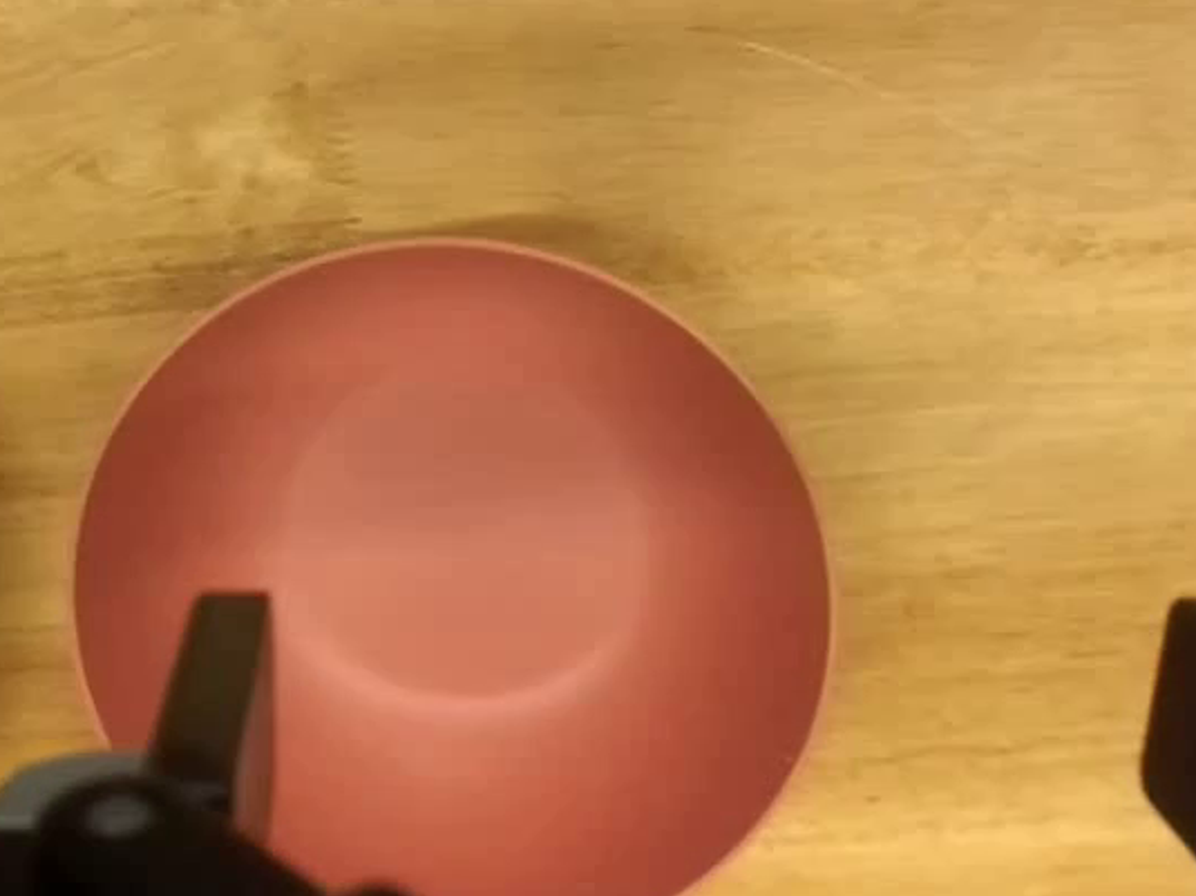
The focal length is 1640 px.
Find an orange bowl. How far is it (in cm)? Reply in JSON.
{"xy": [443, 445], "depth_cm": 41.6}
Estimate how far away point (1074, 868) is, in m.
0.43
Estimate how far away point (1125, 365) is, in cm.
39.4
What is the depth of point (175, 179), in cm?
40.6
